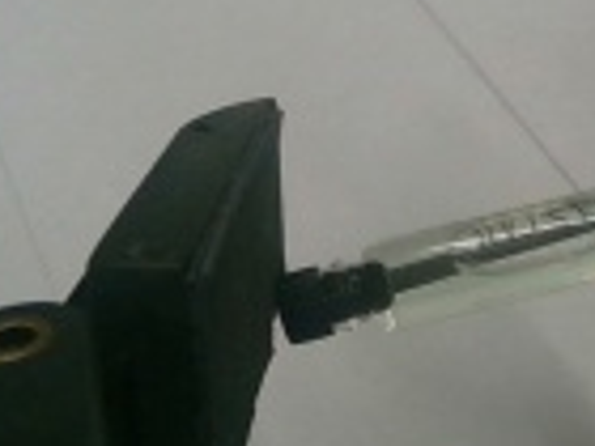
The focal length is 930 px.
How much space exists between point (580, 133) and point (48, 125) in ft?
0.356

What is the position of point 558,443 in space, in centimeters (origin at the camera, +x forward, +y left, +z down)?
(14.9, -4.2, 3.6)

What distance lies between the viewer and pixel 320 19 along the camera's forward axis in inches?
7.88

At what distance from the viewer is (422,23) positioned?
0.638 feet

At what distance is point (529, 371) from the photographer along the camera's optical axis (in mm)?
156

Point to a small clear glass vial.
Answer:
(554, 235)

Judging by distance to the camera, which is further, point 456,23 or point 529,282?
point 456,23

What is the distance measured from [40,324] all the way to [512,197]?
11.7cm

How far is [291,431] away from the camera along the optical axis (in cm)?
15.9

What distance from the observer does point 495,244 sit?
8.4 cm

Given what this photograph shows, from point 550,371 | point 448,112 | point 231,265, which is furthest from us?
point 448,112

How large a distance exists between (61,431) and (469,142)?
130mm

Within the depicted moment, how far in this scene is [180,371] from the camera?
0.073m

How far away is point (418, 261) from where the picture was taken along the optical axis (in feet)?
0.279

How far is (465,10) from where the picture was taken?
194 mm

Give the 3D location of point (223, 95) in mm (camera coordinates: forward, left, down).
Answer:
(195, 15, -27)

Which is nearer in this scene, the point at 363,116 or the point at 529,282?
the point at 529,282

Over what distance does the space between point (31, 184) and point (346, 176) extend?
6.3 centimetres
